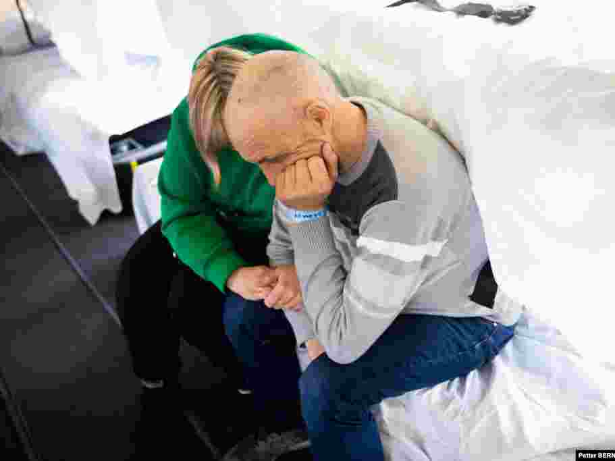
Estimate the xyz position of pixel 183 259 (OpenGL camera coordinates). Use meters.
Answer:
(-0.26, -0.06, -1.13)

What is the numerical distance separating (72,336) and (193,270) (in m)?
0.79

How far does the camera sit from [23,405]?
1.52m

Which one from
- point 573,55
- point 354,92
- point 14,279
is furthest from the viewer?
point 14,279

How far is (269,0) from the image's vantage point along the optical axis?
1222 mm

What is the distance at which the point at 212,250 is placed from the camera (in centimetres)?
110

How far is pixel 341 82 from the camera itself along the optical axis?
3.40 ft

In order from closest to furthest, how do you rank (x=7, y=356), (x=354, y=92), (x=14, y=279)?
1. (x=354, y=92)
2. (x=7, y=356)
3. (x=14, y=279)

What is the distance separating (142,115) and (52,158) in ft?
2.56

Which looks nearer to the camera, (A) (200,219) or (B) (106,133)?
(A) (200,219)

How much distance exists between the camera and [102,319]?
1.77m

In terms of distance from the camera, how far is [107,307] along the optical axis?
181 cm

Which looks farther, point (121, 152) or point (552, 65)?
point (121, 152)

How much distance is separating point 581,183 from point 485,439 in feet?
1.34

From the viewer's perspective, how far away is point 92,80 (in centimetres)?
222

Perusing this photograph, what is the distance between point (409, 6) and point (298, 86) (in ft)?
1.29

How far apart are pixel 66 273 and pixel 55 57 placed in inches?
52.6

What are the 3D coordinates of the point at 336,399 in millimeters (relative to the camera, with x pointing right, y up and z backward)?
(45, -264, -846)

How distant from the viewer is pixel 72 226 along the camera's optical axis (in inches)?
89.5

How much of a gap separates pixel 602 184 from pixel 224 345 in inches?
34.9

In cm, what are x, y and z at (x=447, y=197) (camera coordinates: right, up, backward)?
(20, 5, -77)

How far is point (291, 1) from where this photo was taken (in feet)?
3.87

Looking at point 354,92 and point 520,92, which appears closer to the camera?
point 520,92
